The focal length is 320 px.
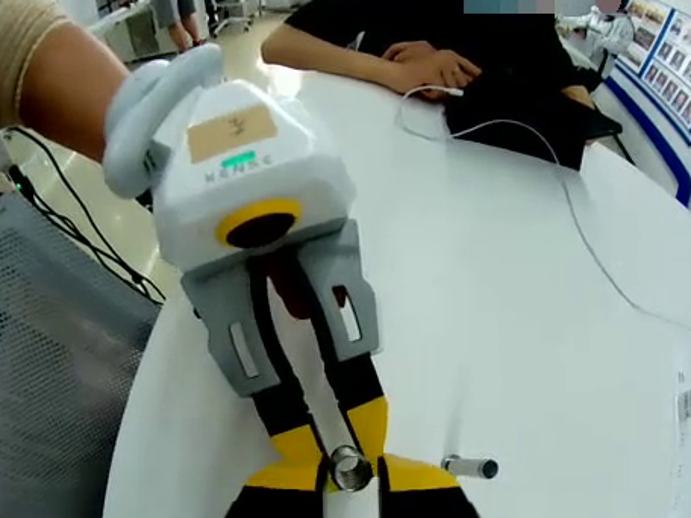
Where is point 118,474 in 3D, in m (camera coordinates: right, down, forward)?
(-0.174, 0.152, 0.153)

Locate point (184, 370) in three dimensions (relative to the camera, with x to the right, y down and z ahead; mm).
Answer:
(-121, 78, 205)

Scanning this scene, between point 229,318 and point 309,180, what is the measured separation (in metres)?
0.072

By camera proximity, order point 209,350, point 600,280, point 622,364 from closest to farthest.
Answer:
point 209,350
point 622,364
point 600,280

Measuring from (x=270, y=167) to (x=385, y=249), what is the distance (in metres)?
0.199

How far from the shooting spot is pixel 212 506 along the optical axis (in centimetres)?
15.1

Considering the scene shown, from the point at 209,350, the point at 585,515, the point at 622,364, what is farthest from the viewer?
the point at 622,364

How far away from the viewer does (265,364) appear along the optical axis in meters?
0.128

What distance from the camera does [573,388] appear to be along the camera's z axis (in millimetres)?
211

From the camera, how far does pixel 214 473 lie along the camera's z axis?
0.543ft

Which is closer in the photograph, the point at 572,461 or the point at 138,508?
the point at 138,508

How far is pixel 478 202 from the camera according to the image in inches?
12.54

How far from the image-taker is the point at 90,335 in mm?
193

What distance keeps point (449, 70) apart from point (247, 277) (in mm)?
421

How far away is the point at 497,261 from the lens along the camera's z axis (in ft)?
0.910

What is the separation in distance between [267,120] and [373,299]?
0.289 ft

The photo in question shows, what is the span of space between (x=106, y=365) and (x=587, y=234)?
532mm

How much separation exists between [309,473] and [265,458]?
12.5 centimetres

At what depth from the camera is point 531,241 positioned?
29.6 cm

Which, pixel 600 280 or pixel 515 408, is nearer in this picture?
pixel 515 408

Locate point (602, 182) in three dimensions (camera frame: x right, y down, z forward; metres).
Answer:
(0.419, -0.146, 0.394)

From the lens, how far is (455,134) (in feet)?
1.256

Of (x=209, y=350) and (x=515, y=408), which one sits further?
(x=515, y=408)
